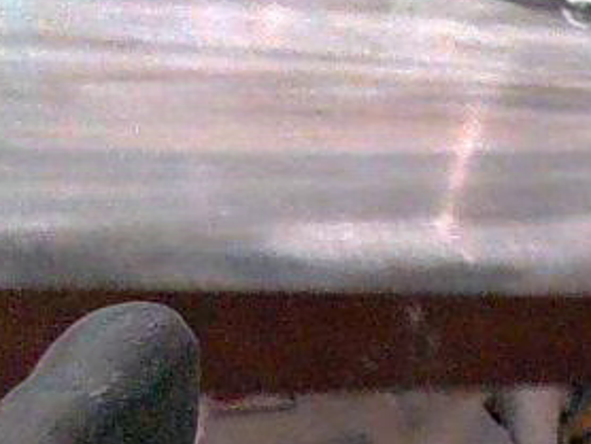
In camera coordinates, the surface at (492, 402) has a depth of 97.6 cm.
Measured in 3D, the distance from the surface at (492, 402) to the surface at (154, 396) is 93.9 cm.
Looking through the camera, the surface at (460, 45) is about 61.0 cm away.
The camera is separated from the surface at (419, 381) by 37.2 cm.
